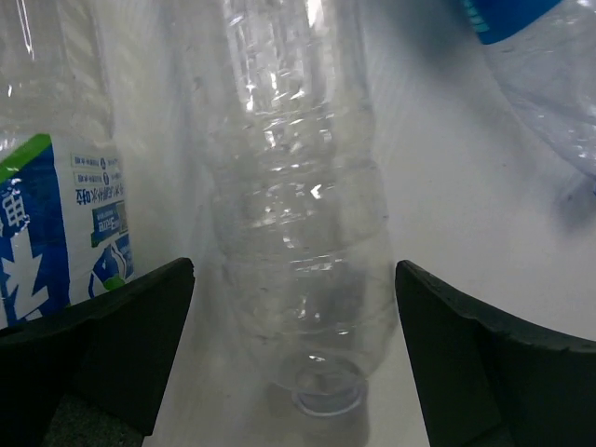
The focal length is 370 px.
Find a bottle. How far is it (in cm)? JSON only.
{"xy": [276, 70], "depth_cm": 16.0}
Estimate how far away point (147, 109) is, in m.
0.152
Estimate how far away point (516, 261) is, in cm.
19.6
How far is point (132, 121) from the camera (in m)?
0.152
